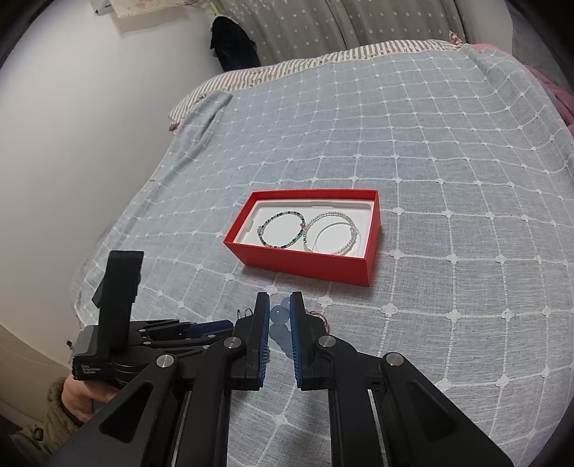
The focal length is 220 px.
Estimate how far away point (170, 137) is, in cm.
160.5
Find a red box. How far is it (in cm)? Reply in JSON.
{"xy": [349, 269], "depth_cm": 21.8}
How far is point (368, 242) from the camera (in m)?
0.202
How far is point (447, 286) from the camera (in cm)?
18.8
